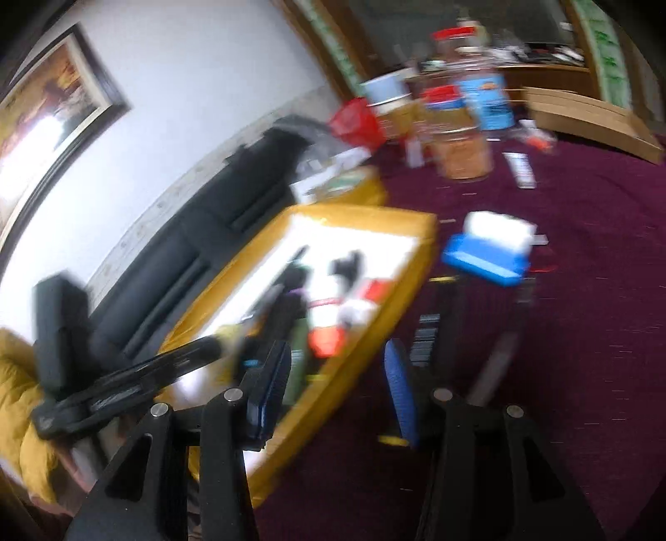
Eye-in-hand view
the spot at (325, 397) depth from viewpoint = 166mm
the spot at (455, 408) distance from viewpoint = 65mm
the spot at (416, 166) depth estimate = 393mm
front-most of the spot at (464, 248), the spot at (174, 393) = the spot at (464, 248)
the spot at (320, 442) distance from lens = 172mm
